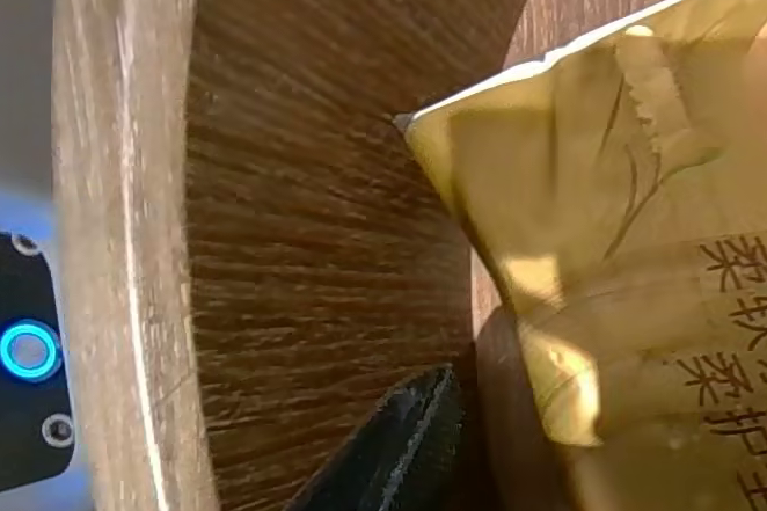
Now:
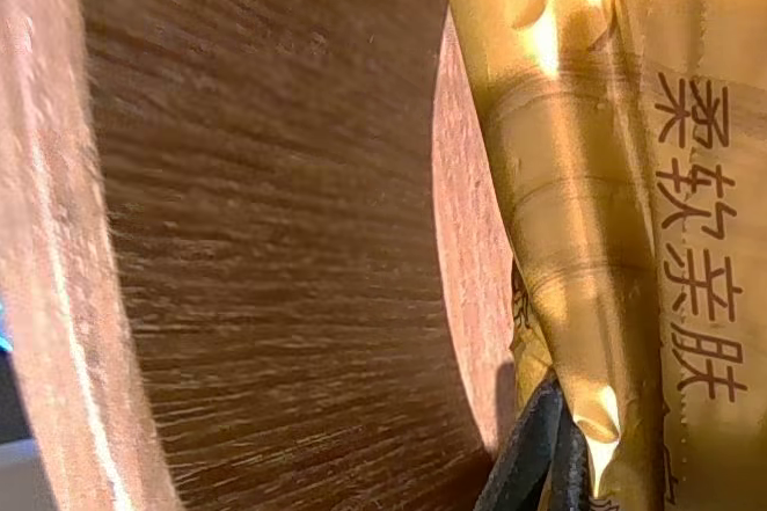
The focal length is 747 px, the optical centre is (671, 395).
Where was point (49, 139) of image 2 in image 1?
[142, 241]
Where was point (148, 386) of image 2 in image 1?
[219, 483]
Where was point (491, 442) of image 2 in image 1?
hidden
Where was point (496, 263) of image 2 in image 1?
hidden
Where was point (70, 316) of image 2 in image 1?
[148, 415]
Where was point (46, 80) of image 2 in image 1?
[145, 183]
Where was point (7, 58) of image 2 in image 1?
[110, 161]
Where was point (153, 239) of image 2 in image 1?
[229, 333]
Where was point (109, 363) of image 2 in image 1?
[183, 461]
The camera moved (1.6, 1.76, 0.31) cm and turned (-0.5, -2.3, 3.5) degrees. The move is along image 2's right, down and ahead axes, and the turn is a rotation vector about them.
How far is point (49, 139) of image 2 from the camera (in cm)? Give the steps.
Same point in image 1: (142, 241)
Lens distortion: too large to triangulate
Depth ≈ 10.2 cm
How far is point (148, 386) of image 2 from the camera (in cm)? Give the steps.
Same point in image 1: (219, 483)
Lens distortion: too large to triangulate
Depth ≈ 11.0 cm
